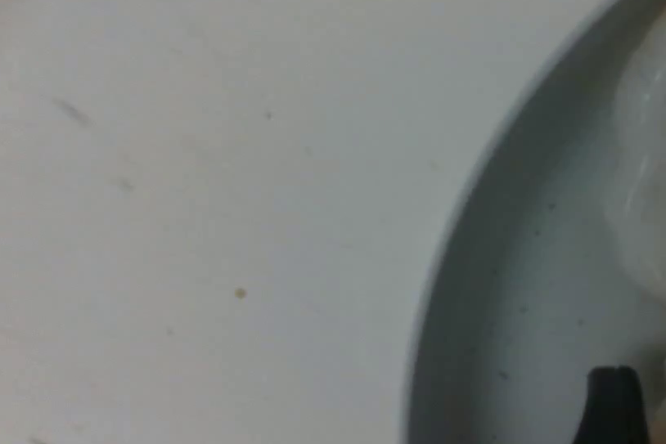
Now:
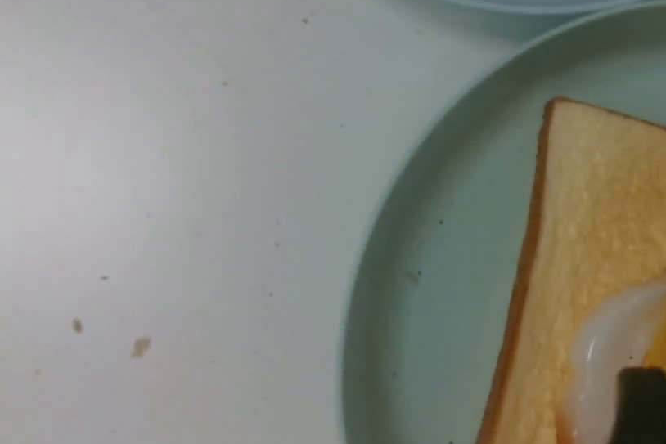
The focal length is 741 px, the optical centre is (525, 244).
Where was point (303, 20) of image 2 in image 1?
out of view
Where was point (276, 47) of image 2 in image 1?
out of view
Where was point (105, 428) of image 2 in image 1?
out of view
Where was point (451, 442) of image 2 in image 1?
out of view
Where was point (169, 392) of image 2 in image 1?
out of view
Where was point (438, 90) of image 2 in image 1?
out of view
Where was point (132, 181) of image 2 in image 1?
out of view
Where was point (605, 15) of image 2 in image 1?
out of view
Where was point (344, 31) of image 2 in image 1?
out of view
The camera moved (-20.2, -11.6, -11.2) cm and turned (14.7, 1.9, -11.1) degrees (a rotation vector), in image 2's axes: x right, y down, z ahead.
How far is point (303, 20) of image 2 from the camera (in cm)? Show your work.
In image 1: out of view, so can't triangulate
Depth ≈ 19.1 cm
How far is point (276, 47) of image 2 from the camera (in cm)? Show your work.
In image 1: out of view, so can't triangulate
Depth ≈ 18.9 cm
